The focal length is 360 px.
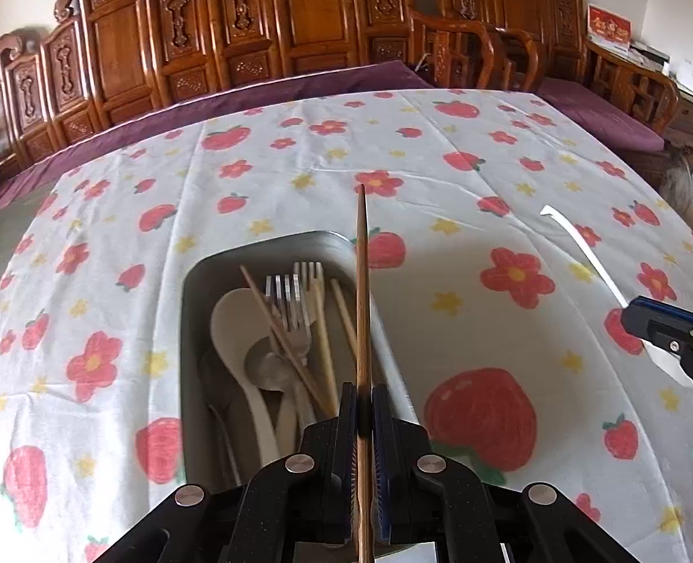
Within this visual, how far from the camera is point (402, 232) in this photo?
0.328 m

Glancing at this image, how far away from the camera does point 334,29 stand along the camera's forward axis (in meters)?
0.993

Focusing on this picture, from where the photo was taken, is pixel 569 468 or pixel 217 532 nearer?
pixel 217 532

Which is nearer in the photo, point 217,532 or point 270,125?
point 217,532

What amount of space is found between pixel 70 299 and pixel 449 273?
1.271 feet

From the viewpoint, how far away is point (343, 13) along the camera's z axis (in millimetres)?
959

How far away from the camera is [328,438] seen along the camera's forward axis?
90 mm

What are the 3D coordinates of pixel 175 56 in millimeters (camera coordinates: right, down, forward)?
(-592, -776, 938)

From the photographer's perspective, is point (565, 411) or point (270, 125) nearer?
point (565, 411)

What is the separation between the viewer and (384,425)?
91 mm

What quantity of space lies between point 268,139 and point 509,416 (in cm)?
45.9

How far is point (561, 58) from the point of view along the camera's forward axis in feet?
3.552

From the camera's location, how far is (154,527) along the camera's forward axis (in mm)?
52

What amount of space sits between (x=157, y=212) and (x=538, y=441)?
0.446m

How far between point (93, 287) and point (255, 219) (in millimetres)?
193

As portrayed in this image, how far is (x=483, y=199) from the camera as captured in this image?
359 mm

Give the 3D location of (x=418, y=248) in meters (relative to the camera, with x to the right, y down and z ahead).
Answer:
(0.064, -0.030, 0.312)

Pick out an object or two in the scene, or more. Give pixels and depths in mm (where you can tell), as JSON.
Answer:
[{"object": "grey utensil box", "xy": [191, 282], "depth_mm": 231}, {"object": "metal spoon", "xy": [267, 369], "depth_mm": 229}, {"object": "white spoon", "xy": [232, 317], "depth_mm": 231}, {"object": "brown chopstick", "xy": [362, 317]}, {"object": "strawberry-and-flower tablecloth", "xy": [481, 155], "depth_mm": 425}]
